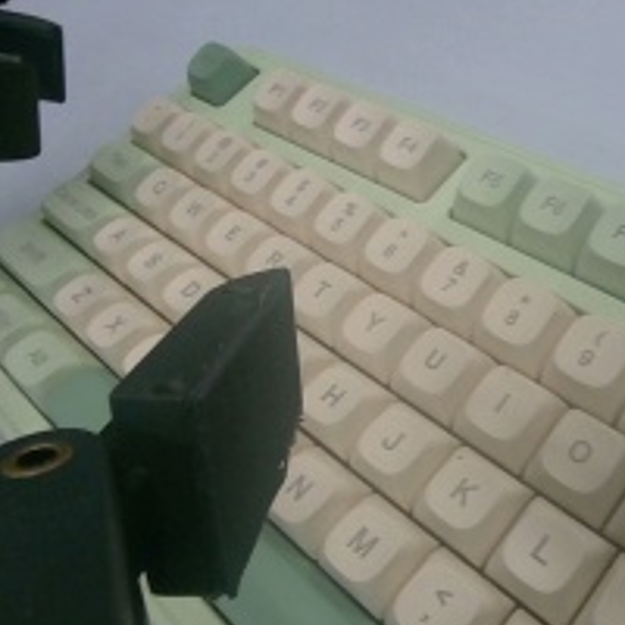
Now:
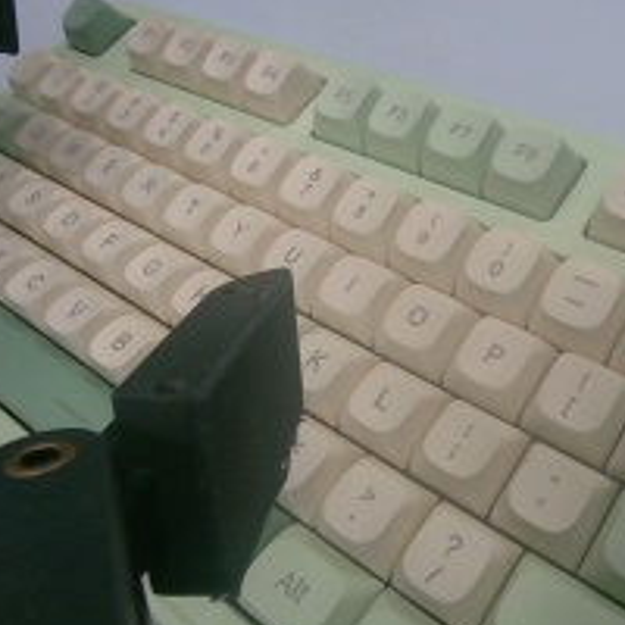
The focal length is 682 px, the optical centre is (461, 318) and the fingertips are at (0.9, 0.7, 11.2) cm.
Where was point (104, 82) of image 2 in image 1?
[230, 139]
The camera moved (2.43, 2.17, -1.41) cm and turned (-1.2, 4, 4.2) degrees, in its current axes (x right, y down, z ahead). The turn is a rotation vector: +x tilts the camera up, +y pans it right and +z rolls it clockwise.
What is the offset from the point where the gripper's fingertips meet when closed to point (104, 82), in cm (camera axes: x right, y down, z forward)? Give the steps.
Same point in image 1: (230, 139)
Lens distortion: small
Corrected for the turn = (230, 139) rotated by (1.2, -4, -4.2) degrees = (161, 138)
Disparity in x = 161 - 104 = 57 px
Pixels from centre = 161 - 461 = -300 px
Depth = (focal length * move right - pixels from centre * move ahead) / disparity = (682 * 2.43 - (-300) * (-1.41)) / 57 = (1657.26 - 423) / 57 = 1234.26 / 57 = 21.7 cm
Right of the camera = (x - centre x) * depth / focal length = (104 - 461) * 21.7 / 682 = -11.4 cm
Down from the camera = (y - centre y) * depth / focal length = (82 - 318) * 21.7 / 682 = -7.5 cm
From the fingertips = (right, down, depth) - fingertips = (-11.4, -7.5, 21.7) - (0.9, 0.7, 11.2) = (-12.3, -8.2, 10.5) cm
If I closed now, would that point be between the fingertips? no
